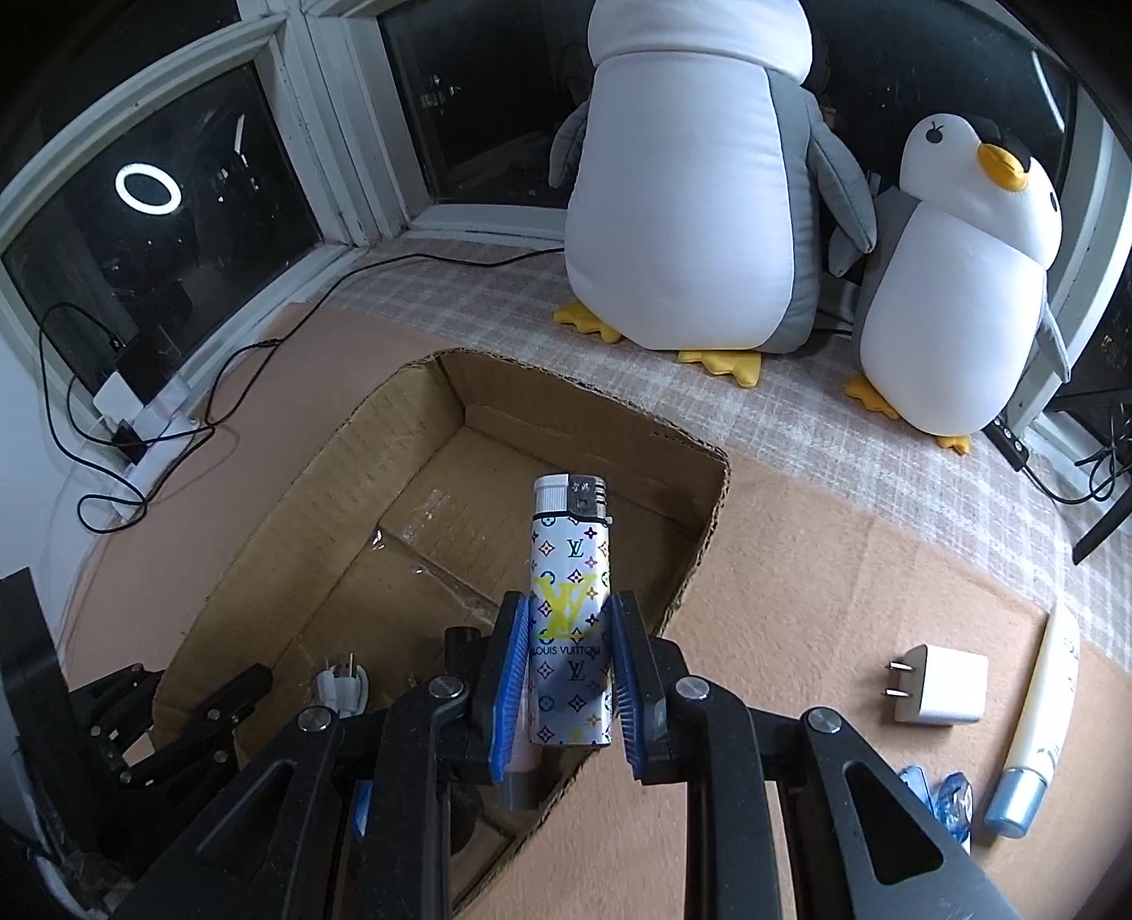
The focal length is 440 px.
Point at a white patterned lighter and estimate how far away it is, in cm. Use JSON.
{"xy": [572, 688], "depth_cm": 10.3}
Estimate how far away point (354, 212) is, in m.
0.418
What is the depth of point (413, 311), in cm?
35.3
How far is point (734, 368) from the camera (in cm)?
25.8
